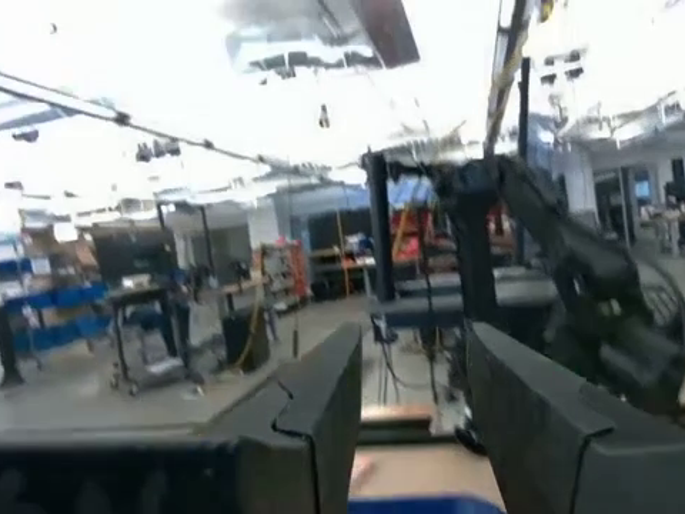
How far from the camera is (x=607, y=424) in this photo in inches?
2.29

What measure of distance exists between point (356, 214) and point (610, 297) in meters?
4.503

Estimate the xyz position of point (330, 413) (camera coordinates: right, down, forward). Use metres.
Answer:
(-0.002, 0.022, 0.066)

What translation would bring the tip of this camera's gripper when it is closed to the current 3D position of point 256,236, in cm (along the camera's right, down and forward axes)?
(-91.0, -23.5, 480.9)

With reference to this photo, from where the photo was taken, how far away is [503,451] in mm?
81

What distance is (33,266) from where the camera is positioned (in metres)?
4.434

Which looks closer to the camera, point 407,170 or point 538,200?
point 538,200

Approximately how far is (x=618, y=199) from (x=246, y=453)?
15.804 ft

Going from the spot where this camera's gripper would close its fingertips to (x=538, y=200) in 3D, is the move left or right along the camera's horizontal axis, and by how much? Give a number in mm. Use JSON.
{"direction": "right", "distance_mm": 217}

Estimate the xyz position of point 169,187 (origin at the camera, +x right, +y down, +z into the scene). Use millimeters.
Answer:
(-1758, -705, 4838)

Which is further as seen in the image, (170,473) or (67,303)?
(67,303)

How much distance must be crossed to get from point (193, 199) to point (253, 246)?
2.532 feet

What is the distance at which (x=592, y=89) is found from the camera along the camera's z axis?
13.229 feet

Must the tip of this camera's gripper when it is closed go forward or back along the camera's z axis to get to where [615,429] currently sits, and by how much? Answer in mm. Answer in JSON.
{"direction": "back", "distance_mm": 52}

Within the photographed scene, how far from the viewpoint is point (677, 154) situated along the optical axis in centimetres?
397.0

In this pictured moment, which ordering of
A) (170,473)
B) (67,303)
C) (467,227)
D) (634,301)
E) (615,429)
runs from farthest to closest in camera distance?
(67,303)
(467,227)
(634,301)
(615,429)
(170,473)

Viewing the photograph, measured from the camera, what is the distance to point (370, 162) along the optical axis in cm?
119.5

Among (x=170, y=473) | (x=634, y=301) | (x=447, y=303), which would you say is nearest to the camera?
(x=170, y=473)

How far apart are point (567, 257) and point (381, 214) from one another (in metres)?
0.728

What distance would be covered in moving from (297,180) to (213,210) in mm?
920

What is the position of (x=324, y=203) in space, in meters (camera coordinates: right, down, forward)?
(-0.178, -0.564, 4.920)

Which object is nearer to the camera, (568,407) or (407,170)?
(568,407)

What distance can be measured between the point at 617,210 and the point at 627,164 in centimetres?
42.3

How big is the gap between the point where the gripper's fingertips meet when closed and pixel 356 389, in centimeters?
2.5

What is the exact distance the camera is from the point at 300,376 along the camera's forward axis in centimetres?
7.7

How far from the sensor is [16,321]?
4.305 meters

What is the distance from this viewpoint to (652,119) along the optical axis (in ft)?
12.983
